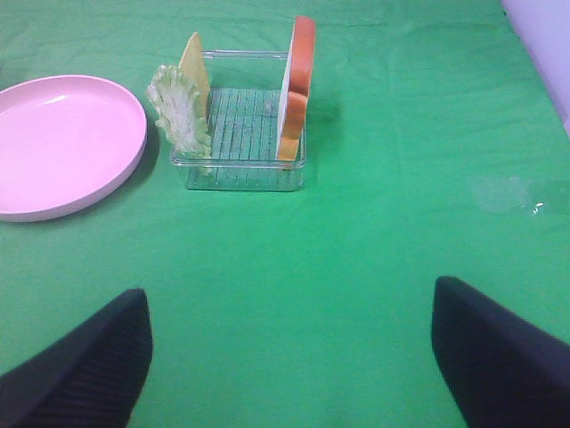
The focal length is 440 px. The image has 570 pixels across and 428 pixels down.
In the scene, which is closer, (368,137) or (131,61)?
(368,137)

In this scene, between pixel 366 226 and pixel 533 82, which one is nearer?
pixel 366 226

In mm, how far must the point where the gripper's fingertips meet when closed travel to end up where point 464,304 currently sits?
45

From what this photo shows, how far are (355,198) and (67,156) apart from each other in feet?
1.011

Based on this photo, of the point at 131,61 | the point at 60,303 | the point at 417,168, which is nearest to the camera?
the point at 60,303

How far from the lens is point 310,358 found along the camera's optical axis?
351mm

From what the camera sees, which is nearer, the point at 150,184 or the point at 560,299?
the point at 560,299

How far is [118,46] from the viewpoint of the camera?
0.640 metres

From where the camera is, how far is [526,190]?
46.8 cm

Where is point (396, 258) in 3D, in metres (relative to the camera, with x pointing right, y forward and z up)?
(0.103, 0.411, -0.056)

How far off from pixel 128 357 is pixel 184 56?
41.9cm

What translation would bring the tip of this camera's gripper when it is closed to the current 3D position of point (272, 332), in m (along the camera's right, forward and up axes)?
(-0.010, 0.244, -0.079)

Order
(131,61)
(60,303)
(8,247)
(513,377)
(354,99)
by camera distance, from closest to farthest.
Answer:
(513,377) → (60,303) → (8,247) → (354,99) → (131,61)

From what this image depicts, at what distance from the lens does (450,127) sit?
53.2cm

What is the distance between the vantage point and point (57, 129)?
0.505 meters

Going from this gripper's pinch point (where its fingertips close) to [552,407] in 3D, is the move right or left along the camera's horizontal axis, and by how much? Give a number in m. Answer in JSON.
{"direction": "right", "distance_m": 0.042}

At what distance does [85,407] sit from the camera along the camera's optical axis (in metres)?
0.084

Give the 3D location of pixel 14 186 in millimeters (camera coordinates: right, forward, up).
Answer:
(-271, 451, 11)

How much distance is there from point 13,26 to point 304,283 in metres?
0.607

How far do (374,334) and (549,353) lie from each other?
29.7cm

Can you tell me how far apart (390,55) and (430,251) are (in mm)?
327

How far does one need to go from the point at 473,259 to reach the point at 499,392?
0.348 meters

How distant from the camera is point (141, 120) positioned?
499 mm

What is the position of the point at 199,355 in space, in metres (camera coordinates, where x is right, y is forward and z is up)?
(-0.067, 0.352, -0.124)

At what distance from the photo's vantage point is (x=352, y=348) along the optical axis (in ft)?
1.169

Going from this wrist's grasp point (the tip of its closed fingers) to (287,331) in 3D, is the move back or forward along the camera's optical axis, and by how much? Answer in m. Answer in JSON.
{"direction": "forward", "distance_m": 0.244}

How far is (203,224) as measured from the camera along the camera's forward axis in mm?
434
